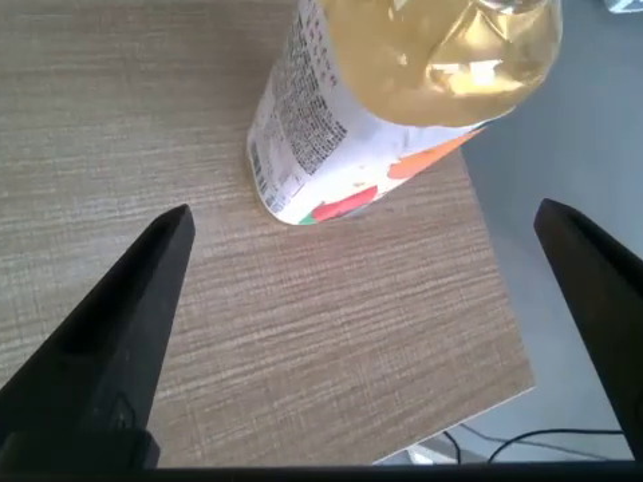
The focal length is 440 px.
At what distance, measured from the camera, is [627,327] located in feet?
0.29

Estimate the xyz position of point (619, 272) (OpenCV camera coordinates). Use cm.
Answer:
(6.4, 0.7, 9.1)

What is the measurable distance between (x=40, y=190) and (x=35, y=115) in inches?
1.64

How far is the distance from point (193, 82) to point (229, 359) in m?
0.16

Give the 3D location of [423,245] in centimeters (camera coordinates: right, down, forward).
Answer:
(6.5, 0.3, 27.5)

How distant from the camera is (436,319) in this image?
26.4 centimetres

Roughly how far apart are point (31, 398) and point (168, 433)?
15.2cm

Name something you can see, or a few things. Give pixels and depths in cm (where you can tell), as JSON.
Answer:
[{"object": "loose bottle", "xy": [397, 109]}, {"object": "bench", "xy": [102, 147], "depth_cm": 23.3}]

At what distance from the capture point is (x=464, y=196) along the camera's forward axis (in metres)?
0.29

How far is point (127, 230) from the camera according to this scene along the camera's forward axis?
226 mm

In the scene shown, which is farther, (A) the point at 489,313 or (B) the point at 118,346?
(A) the point at 489,313

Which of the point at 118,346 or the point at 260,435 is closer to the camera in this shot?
the point at 118,346

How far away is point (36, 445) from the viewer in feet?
0.21

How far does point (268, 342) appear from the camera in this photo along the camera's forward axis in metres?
0.23

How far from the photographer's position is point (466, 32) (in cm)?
10.1

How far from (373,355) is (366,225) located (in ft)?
0.25

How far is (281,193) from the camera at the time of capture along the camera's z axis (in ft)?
0.66
